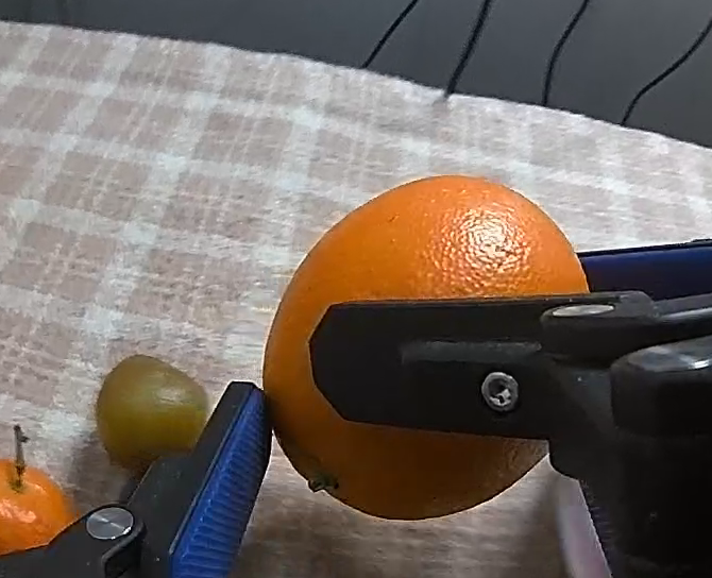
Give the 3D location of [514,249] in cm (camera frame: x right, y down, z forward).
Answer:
(2.9, -0.7, 11.8)

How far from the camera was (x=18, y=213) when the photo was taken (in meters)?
0.222

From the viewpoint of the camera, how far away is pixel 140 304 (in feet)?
0.689

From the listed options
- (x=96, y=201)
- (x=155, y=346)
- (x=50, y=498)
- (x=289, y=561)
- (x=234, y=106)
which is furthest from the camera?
(x=234, y=106)

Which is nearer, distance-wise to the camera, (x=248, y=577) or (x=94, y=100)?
(x=248, y=577)

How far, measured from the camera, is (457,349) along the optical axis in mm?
86

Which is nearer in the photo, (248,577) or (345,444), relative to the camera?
(345,444)

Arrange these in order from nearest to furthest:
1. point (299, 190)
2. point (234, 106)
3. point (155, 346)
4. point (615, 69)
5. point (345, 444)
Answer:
1. point (345, 444)
2. point (155, 346)
3. point (299, 190)
4. point (234, 106)
5. point (615, 69)

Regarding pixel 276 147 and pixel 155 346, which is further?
pixel 276 147

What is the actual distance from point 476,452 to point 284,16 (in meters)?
0.396

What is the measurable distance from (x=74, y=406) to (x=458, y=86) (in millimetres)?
370

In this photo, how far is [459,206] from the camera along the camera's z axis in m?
0.122

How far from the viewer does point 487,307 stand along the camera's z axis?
3.34 inches

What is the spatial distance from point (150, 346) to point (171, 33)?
0.329 metres

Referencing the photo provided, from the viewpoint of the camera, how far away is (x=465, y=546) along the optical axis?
0.586 feet

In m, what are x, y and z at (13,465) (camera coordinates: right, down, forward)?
(-0.088, 0.046, 0.146)

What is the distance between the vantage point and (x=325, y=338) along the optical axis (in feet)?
0.331

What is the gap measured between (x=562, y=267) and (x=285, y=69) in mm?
217

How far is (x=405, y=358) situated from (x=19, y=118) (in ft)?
0.778

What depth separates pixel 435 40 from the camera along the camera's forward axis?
43.5 cm

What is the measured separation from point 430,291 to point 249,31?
15.35 inches

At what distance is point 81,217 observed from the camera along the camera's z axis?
0.744ft

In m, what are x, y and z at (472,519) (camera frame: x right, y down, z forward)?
(0.033, 0.069, 0.185)
